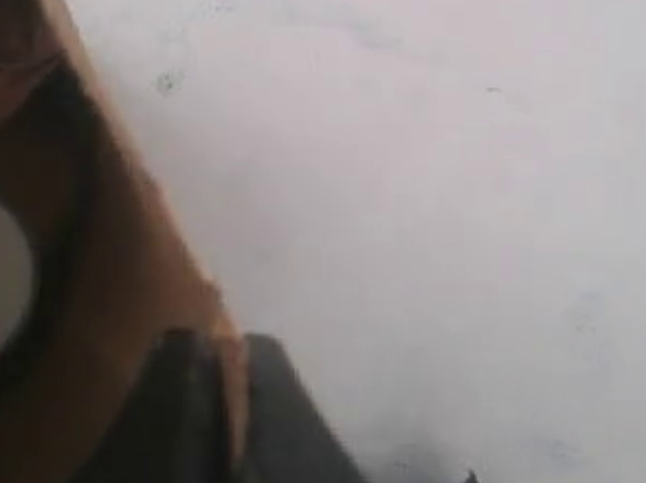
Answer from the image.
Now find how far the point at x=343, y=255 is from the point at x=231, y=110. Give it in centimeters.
roughly 6.6 centimetres
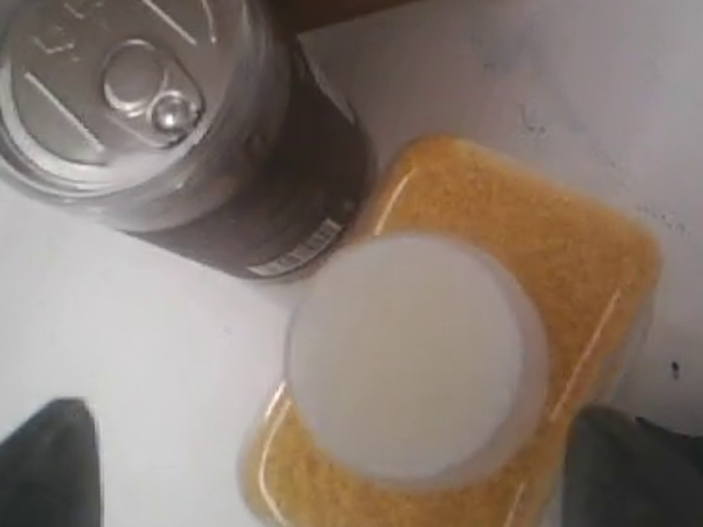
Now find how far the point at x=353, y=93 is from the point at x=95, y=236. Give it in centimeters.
roughly 11.0 centimetres
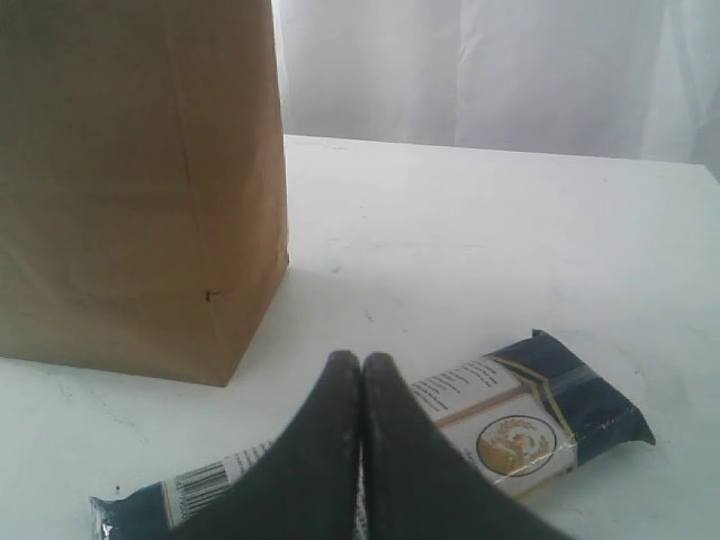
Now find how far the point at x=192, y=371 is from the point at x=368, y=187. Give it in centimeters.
roughly 32.5 centimetres
